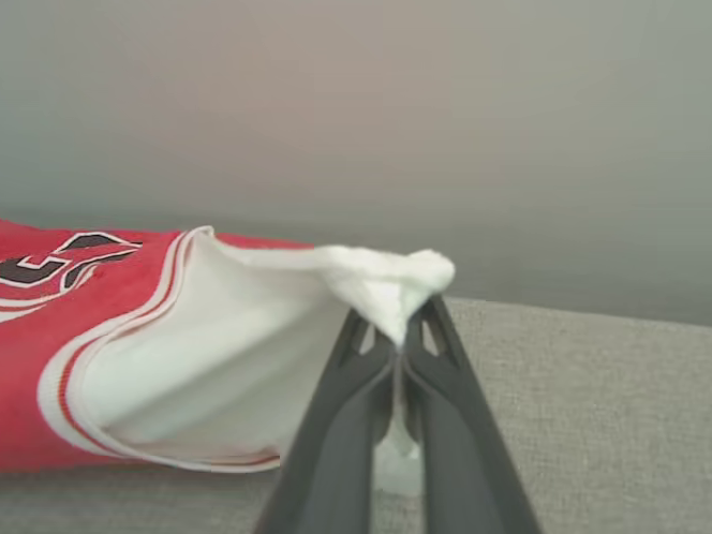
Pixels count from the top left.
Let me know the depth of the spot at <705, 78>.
around 12.0 inches

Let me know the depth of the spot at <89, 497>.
around 8.3 inches

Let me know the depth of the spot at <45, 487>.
around 8.4 inches

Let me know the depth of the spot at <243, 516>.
around 8.0 inches

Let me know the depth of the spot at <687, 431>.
around 8.7 inches

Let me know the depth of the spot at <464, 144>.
around 15.5 inches

